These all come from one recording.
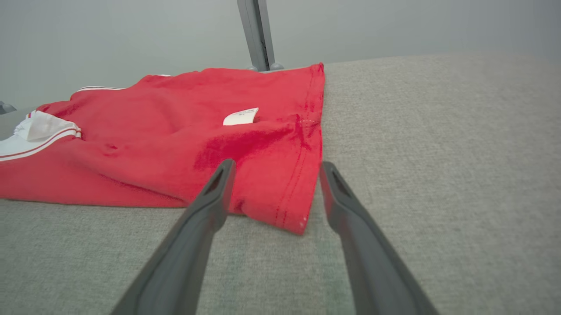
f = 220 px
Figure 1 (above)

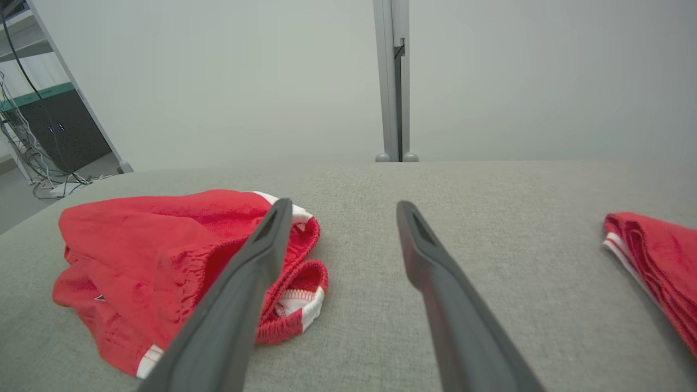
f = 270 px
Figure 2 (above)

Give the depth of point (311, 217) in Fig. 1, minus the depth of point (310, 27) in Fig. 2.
-431 millimetres.
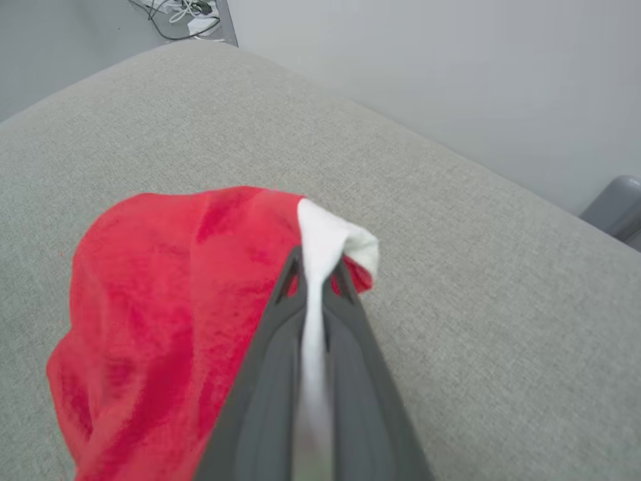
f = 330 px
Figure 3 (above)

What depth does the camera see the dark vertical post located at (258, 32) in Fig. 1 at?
Approx. 525 millimetres.
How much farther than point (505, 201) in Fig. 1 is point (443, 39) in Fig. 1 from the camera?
Approx. 367 millimetres.
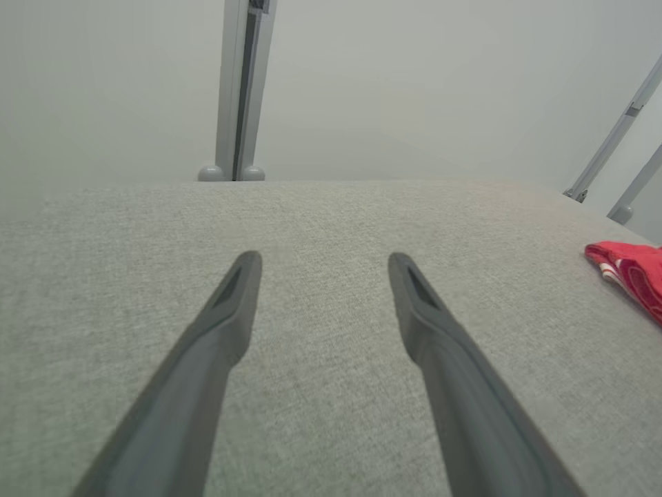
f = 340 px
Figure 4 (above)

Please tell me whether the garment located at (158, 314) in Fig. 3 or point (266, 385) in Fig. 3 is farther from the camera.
The garment located at (158, 314) in Fig. 3.
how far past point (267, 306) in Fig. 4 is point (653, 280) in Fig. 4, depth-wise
Approx. 69 millimetres.
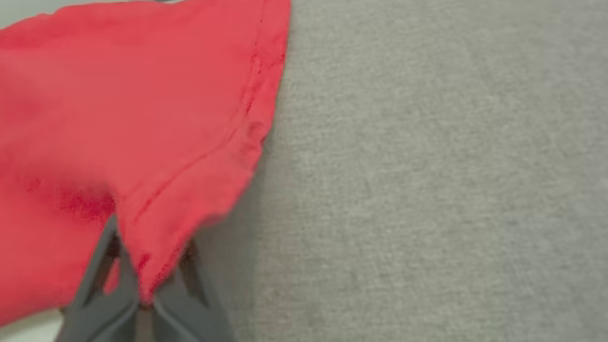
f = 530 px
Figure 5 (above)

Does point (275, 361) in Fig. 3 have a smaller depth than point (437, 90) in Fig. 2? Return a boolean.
True
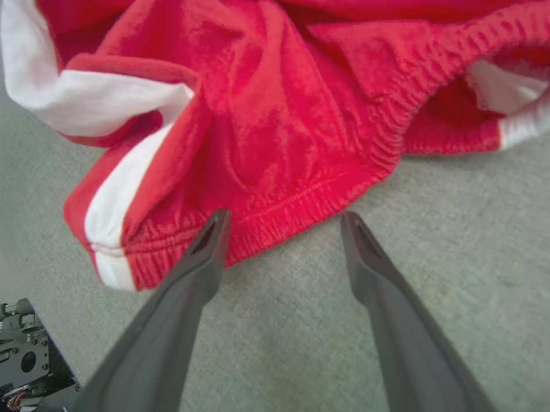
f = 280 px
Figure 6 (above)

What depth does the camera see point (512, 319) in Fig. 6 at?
Approx. 81 millimetres.
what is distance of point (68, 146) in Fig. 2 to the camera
Approx. 1554 millimetres.
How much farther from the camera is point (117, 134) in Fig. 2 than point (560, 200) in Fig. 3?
411 millimetres.
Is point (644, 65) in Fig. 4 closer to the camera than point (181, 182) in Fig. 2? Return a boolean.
False
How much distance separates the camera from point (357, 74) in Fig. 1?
Approx. 260 millimetres.
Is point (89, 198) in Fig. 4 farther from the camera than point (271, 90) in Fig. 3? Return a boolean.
False
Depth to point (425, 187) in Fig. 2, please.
Approx. 313 millimetres.
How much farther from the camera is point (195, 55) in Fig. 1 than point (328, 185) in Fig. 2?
218 millimetres.
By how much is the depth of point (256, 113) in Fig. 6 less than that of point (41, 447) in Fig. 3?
56 millimetres.
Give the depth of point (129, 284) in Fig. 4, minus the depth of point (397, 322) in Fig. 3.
-38 millimetres.
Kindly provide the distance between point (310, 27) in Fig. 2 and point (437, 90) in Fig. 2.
Approx. 307 millimetres.
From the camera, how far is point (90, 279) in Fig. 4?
Approx. 151 millimetres.
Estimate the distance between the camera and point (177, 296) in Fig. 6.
Approx. 71 millimetres.
